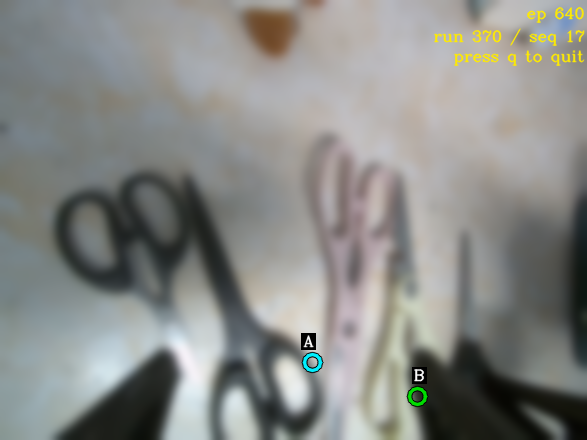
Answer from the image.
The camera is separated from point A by 175mm.
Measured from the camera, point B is 98mm away.
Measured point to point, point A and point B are 89mm apart.
